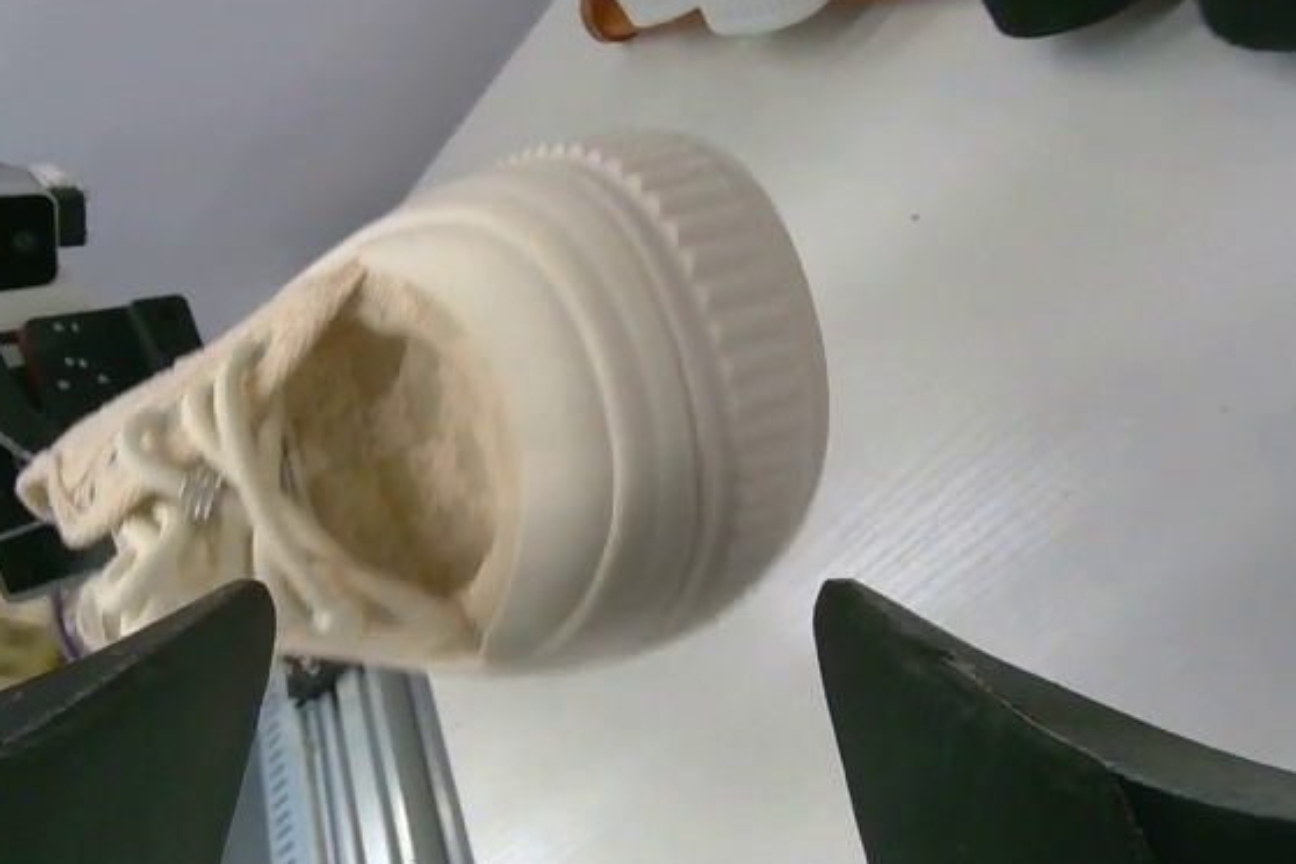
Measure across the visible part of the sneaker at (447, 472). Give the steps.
True size ≈ 8.1 cm
Edge pixels: (355, 238), (524, 668)
Apparent size = sqrt((524 - 355)^2 + (668 - 238)^2) = 462 px
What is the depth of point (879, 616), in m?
0.12
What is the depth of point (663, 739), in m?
0.38
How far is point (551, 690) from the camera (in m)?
0.44
